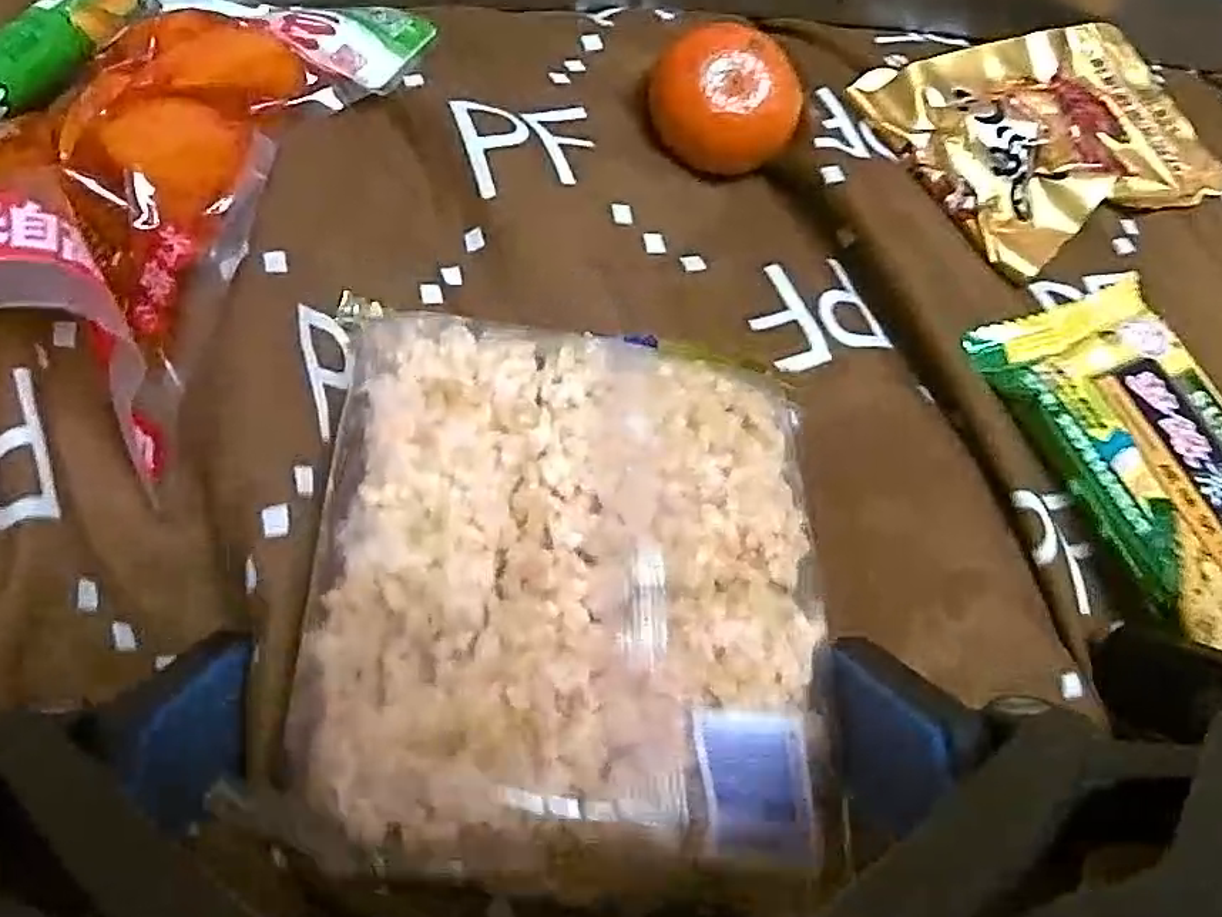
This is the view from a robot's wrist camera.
- If the mandarin at (727, 97) is pushed straight away from the orange-red pouch at (104, 180), which way does the mandarin at (727, 97) slide in the image, left or right?
- right
- If image x increased to the left instead, would the x of the mandarin at (727, 97) minus the x of the orange-red pouch at (104, 180) be positive or negative?
- negative
